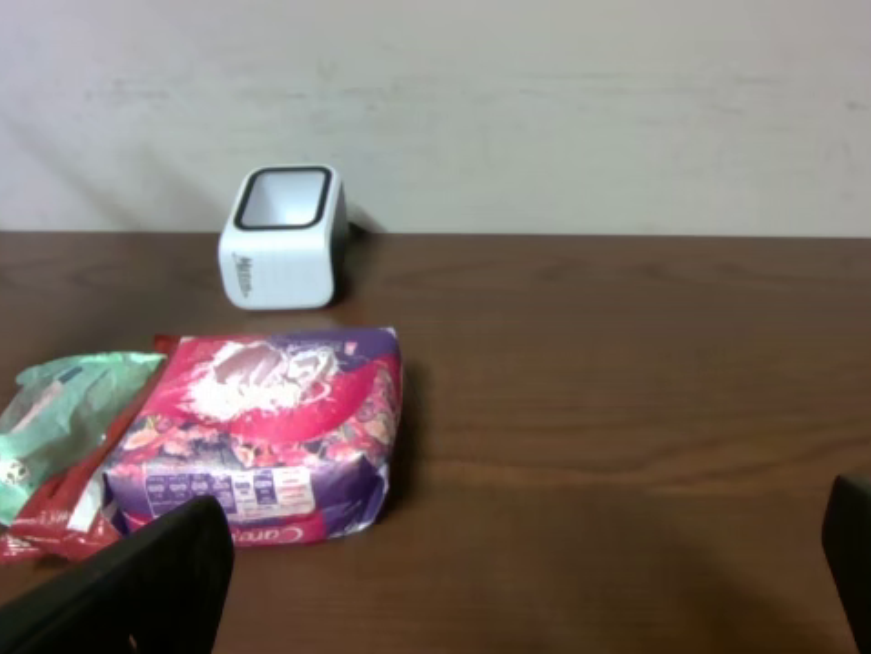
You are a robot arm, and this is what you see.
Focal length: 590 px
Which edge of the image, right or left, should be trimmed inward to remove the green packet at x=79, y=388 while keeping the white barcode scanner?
Left.

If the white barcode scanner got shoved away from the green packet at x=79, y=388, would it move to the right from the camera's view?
Yes.

